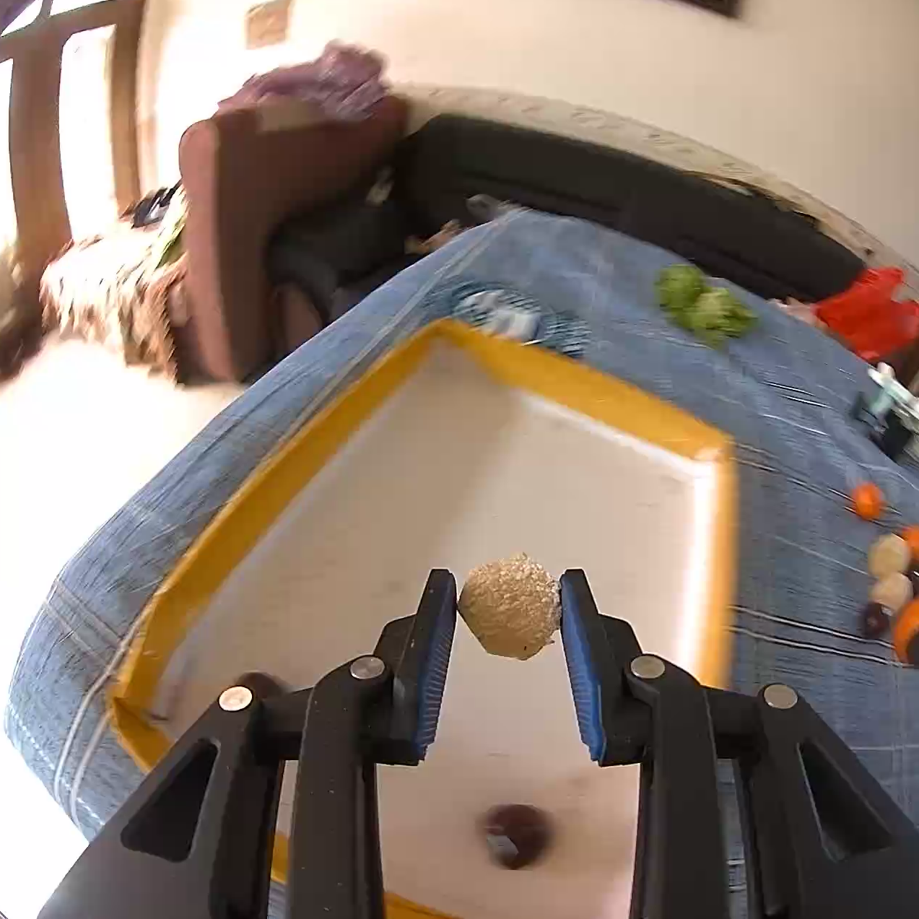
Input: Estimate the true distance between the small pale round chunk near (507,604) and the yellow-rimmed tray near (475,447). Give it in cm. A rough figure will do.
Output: approximately 18 cm
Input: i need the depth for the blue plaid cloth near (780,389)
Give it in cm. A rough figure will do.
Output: approximately 44 cm
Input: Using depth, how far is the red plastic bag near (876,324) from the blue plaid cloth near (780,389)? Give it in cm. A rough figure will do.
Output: approximately 94 cm
